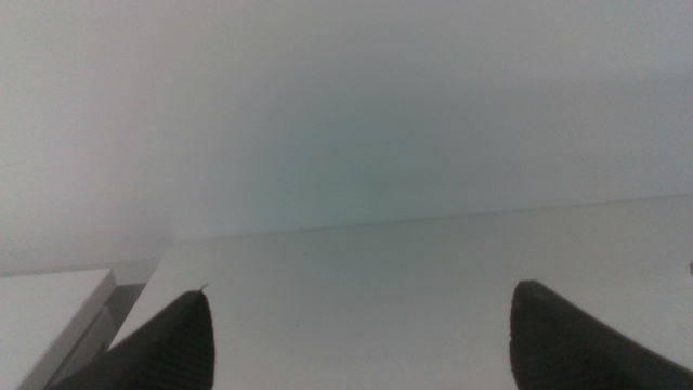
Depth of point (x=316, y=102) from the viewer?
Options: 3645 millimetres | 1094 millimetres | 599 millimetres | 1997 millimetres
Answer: 599 millimetres
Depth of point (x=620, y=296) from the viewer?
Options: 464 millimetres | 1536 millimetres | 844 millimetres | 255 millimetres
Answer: 464 millimetres
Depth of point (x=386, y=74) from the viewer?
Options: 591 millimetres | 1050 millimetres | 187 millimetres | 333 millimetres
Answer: 591 millimetres
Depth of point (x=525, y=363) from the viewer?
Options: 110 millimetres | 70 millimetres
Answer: 110 millimetres
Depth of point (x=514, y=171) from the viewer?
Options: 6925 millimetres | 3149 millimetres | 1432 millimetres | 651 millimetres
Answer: 651 millimetres
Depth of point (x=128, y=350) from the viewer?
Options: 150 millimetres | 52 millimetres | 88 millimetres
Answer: 88 millimetres
